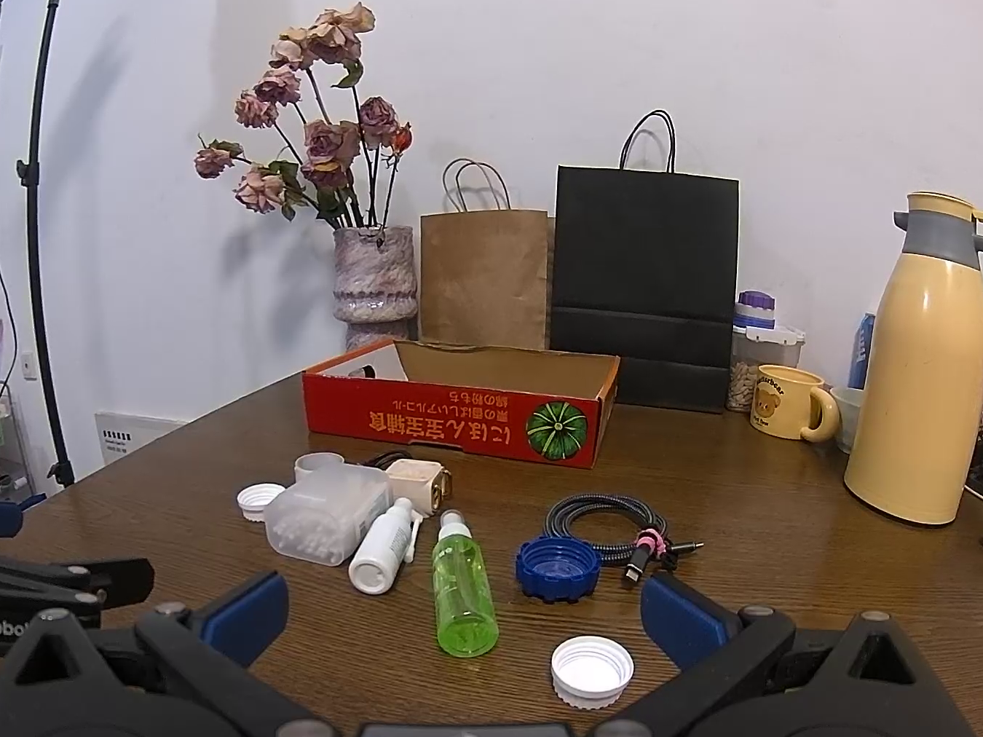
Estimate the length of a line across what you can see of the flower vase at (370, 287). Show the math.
Physical size ≈ 12.9 cm
Edges: (334, 288), (417, 287)
Size in pixels = √((417 - 334)² + (288 - 287)²) = 83 px
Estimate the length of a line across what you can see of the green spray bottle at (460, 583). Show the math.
Physical size ≈ 3.1 cm
Edges: (433, 589), (487, 578)
Size in pixels = √((487 - 433)² + (589 - 578)²) = 55 px
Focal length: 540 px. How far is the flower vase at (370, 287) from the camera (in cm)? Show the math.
Distance from the camera = focal length × physical size / size in pixels = 540 × 12.9 / 83 = 83.9 cm
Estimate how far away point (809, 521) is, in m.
0.414
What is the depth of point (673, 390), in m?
0.720
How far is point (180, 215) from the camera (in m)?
0.971
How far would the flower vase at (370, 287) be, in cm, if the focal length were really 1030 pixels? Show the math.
Distance from the camera = focal length × physical size / size in pixels = 1030 × 12.9 / 83 = 160.1 cm
